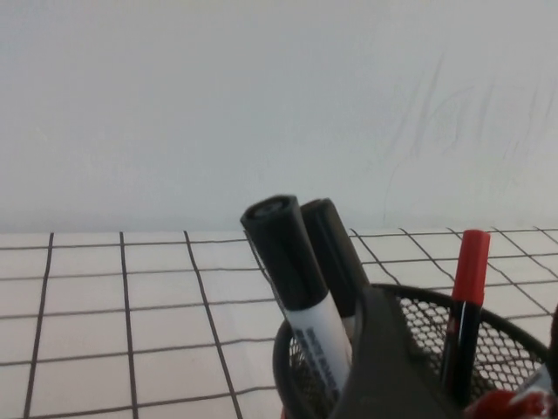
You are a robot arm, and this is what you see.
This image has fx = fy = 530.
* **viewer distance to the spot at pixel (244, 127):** 411 millimeters
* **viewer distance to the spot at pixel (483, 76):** 438 millimeters
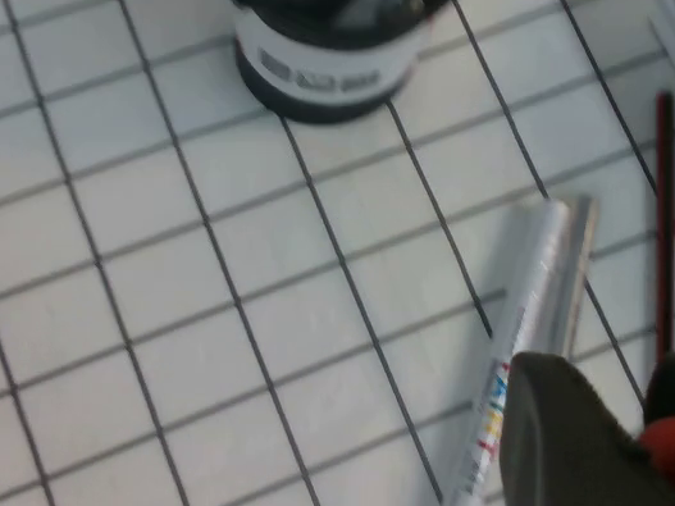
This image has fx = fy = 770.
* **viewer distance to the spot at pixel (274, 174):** 342 millimeters
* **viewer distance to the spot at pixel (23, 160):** 334 millimeters
